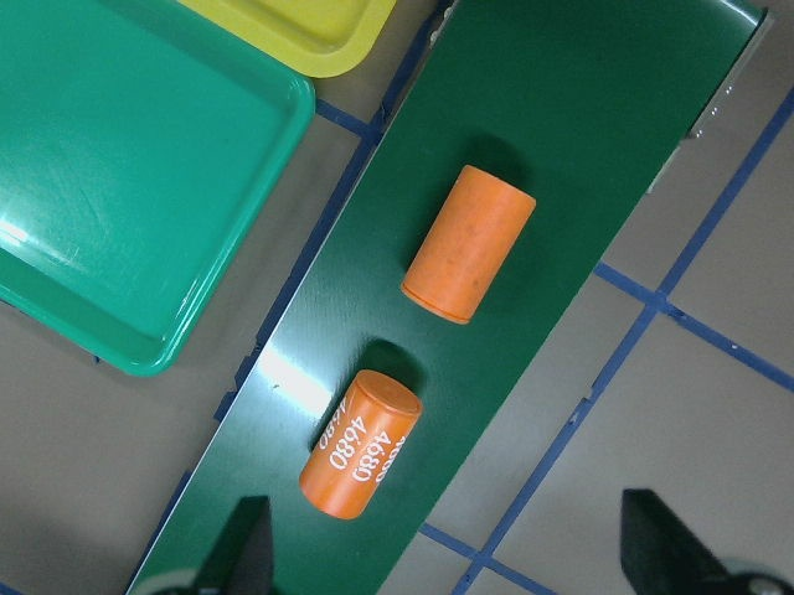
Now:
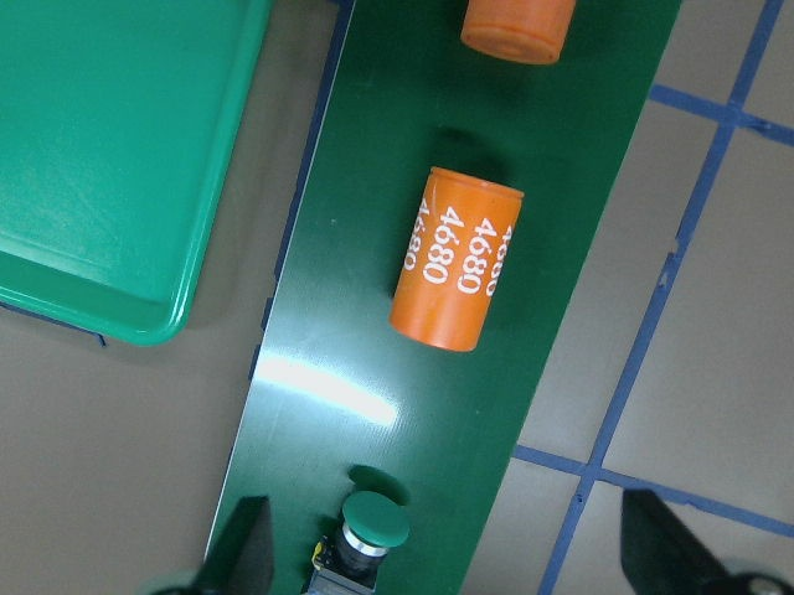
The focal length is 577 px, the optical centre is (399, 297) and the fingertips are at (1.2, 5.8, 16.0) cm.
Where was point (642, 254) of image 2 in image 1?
[561, 394]
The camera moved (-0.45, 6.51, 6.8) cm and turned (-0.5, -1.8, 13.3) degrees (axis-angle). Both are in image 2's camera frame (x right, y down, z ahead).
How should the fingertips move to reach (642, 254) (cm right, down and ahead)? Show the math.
Same point in image 1: (561, 394)
Lens distortion: small
With the camera's turn undone = (561, 394) rotated by (0.5, 1.8, -13.3) degrees = (598, 348)
Shift in y = 348 - 254 = 94 px
Pixels from centre = 348 - 297 = 51 px
Depth = (focal length × move down - pixels from centre × move ahead) / shift = (577 × 6.51 - 51 × 6.8) / 94 = (3756.27 - 346.8) / 94 = 3409.47 / 94 = 36.3 cm
Right of the camera = (x - centre x) × depth / focal length = (642 - 399) × 36.3 / 577 = 15.3 cm
Down from the camera = (y - centre y) × depth / focal length = (254 - 297) × 36.3 / 577 = -2.7 cm
Offset = (right, down, depth) - fingertips = (15.3, -2.7, 36.3) - (1.2, 5.8, 16.0) = (14.1, -8.5, 20.3) cm
Between the fingers? no
